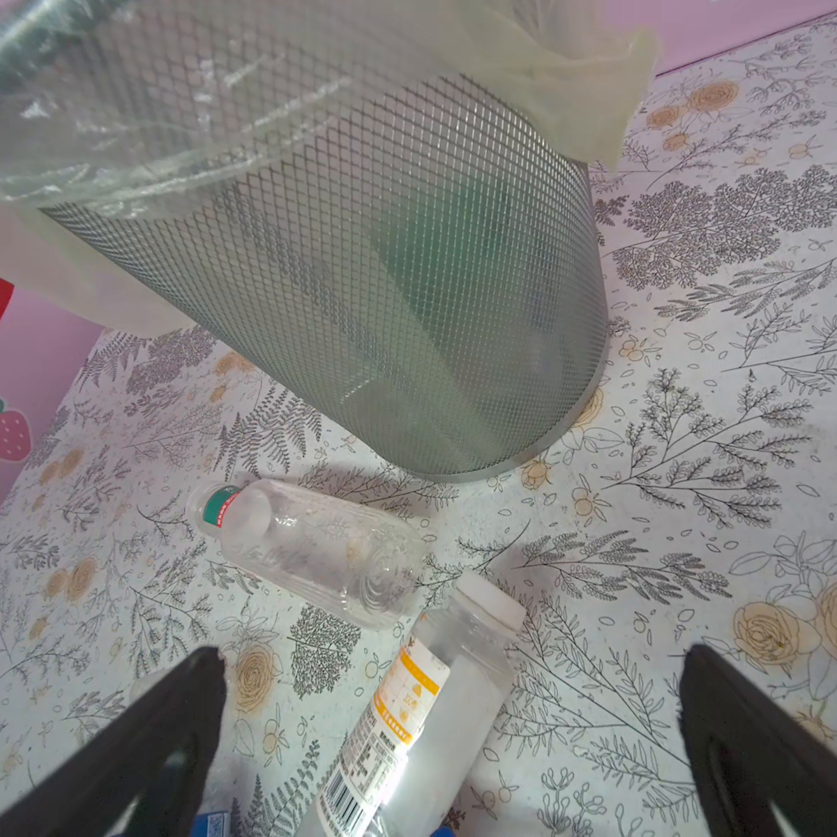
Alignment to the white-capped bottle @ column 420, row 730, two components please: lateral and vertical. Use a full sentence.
The alignment correction needed for the white-capped bottle @ column 420, row 730 in the end effector's frame is 16 mm to the left and 135 mm down.
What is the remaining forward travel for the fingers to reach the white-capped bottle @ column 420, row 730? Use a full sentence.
The gripper's remaining advance to be level with the white-capped bottle @ column 420, row 730 is 71 mm.
